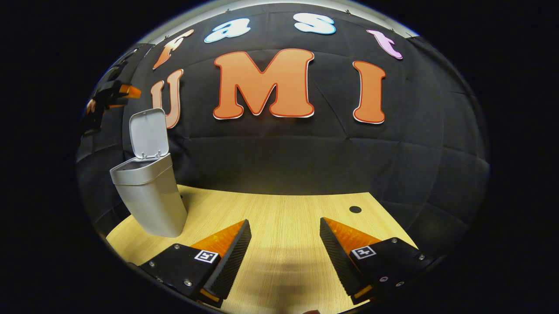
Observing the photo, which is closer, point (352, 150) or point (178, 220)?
point (178, 220)

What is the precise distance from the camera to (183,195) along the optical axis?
556 mm

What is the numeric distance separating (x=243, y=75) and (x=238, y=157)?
0.343 meters

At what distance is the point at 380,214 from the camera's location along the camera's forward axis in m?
0.391

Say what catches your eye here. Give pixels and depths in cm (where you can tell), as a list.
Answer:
- wooden table [279, 213]: 47.2 cm
- silver garbage bin [150, 198]

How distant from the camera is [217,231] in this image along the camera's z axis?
363mm

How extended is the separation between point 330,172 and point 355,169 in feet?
0.359

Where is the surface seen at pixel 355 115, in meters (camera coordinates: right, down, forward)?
(0.267, -0.183, 0.416)

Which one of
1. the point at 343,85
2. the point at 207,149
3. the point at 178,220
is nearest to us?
the point at 178,220

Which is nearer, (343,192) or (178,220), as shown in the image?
(178,220)

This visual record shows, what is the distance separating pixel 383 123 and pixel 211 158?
0.716 metres

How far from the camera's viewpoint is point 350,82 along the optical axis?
372 mm

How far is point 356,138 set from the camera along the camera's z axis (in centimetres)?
45.2

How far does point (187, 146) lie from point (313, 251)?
639mm

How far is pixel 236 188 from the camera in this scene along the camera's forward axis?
59.0cm

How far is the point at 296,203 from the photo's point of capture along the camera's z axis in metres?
0.532

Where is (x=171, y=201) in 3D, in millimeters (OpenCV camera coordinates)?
(-334, 143, 314)

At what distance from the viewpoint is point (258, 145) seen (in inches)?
19.15
